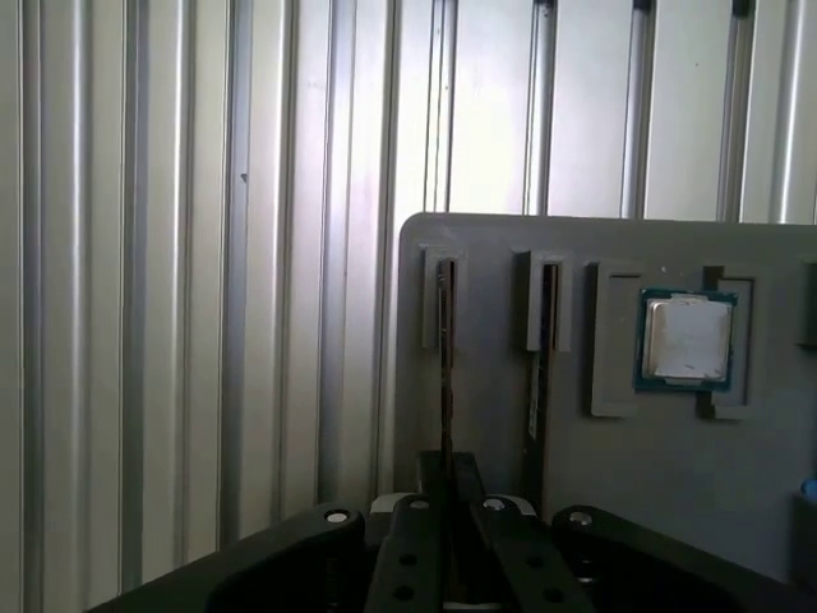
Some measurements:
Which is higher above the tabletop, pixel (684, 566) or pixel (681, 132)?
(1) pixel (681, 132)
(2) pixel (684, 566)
2
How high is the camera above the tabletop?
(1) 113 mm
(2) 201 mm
2
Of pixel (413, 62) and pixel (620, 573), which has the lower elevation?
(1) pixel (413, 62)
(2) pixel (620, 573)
1
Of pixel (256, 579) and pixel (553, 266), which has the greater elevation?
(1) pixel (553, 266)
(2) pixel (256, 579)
2
